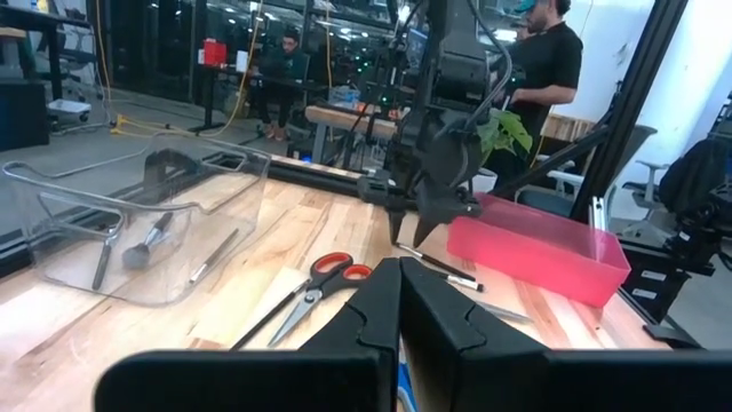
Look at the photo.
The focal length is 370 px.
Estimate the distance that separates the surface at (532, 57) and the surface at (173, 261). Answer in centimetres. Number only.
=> 206.9
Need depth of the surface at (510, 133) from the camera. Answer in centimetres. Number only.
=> 79.1
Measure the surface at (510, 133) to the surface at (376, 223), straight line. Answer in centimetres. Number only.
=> 36.3
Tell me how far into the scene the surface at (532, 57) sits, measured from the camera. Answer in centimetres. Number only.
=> 192.4
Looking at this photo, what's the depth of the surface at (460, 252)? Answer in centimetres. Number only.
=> 61.5
